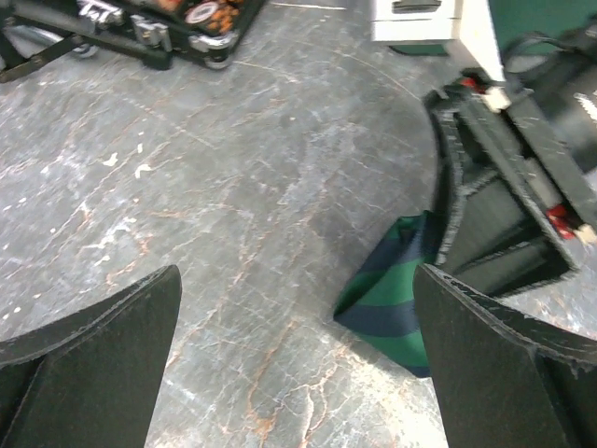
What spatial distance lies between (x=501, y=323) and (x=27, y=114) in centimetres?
35.1

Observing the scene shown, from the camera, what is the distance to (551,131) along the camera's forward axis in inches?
6.73

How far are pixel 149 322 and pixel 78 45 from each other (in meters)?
0.28

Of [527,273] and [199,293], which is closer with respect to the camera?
[527,273]

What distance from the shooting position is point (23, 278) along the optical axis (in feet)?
0.87

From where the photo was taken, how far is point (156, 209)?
291mm

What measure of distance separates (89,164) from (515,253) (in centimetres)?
28.7

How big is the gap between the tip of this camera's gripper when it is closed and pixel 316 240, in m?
0.15

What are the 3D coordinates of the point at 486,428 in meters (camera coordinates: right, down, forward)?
(0.044, 0.047, 0.092)

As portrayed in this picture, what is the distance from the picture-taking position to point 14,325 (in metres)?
0.25

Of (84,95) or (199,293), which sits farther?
(84,95)

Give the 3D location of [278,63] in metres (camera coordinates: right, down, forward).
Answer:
(-0.017, -0.139, 0.350)

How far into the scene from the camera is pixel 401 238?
253 mm

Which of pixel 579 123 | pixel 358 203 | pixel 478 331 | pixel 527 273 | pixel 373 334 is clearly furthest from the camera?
pixel 358 203

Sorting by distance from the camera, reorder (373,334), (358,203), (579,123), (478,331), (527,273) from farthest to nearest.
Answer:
(358,203) → (373,334) → (527,273) → (579,123) → (478,331)

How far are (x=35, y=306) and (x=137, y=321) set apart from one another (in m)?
0.20

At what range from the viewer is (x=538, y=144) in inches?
6.82

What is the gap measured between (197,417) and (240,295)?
0.08m

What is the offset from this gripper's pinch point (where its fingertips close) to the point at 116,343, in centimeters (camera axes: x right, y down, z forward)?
(-4.3, 1.0, -5.2)

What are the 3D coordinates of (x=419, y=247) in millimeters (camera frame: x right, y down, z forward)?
(68, 13, 226)

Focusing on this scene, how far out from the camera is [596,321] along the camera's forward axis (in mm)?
295

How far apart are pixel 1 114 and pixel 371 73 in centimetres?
30.0

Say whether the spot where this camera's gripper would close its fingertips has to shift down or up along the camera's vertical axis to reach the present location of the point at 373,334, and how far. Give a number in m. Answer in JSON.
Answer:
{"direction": "down", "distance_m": 0.046}

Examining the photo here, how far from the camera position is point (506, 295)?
0.20 metres

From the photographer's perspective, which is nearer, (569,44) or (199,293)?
(569,44)

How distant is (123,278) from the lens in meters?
0.27

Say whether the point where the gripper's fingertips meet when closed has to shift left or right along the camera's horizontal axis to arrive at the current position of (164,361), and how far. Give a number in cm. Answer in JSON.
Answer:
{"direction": "left", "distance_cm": 4.3}
